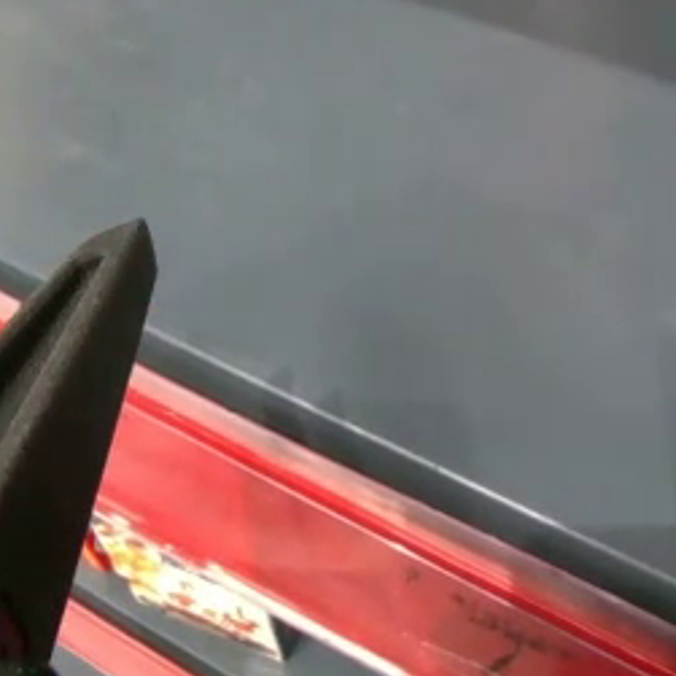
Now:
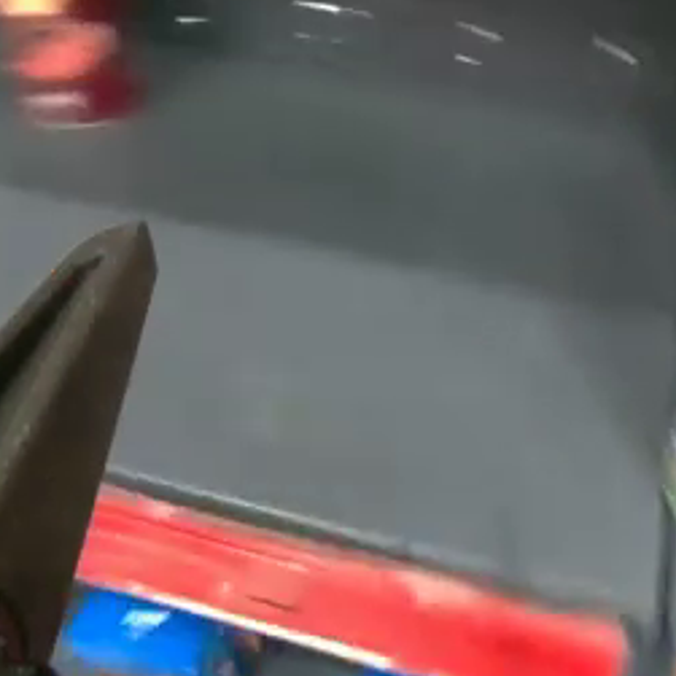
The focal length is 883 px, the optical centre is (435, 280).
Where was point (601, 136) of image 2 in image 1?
out of view
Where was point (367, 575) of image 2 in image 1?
out of view
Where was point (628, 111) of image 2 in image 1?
out of view
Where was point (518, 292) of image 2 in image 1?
out of view
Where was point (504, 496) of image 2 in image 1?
out of view
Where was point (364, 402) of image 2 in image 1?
out of view
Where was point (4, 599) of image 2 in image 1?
on the gripper
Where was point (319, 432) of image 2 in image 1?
out of view
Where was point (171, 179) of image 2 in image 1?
out of view
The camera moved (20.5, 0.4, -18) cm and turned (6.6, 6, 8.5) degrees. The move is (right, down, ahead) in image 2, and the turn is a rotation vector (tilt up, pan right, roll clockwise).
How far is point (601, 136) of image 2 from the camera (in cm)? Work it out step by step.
Same point in image 1: out of view, so can't triangulate
Depth by eye ≈ 47.9 cm
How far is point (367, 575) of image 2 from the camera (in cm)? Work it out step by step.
Same point in image 1: out of view, so can't triangulate
Depth by eye ≈ 31.3 cm
